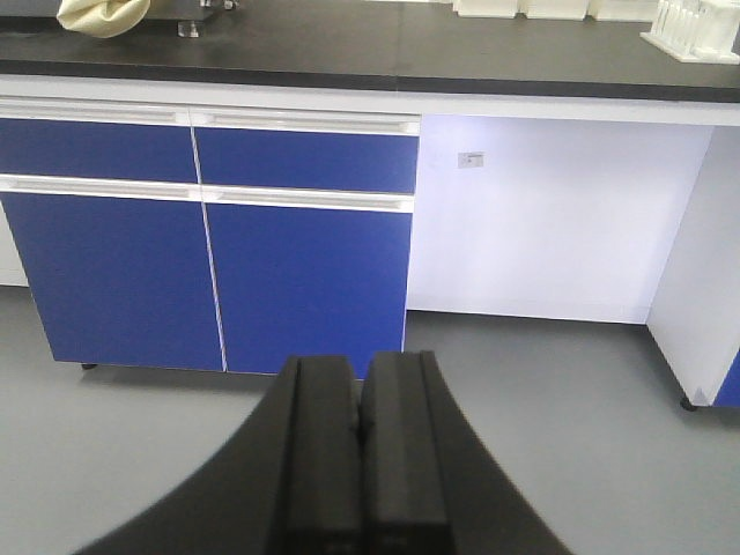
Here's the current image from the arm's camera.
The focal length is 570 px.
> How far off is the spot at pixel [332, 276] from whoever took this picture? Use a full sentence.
From the lens, the spot at pixel [332, 276] is about 1.119 m away.
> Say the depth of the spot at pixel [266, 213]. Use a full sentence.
The picture puts the spot at pixel [266, 213] at a depth of 1.059 m.
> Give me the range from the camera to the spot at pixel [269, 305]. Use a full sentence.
The estimated depth of the spot at pixel [269, 305] from the camera is 1.169 m.
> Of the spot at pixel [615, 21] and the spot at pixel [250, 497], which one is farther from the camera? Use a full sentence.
From the camera's viewpoint, the farther of the spot at pixel [250, 497] and the spot at pixel [615, 21] is the spot at pixel [615, 21].
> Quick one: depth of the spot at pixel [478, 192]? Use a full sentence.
Seen from the camera, the spot at pixel [478, 192] lies at a depth of 1.370 m.
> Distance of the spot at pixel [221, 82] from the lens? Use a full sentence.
From the viewpoint of this photo, the spot at pixel [221, 82] is 0.931 m away.
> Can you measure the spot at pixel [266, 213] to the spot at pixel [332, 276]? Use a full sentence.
From the spot at pixel [266, 213] to the spot at pixel [332, 276] it is 0.180 m.
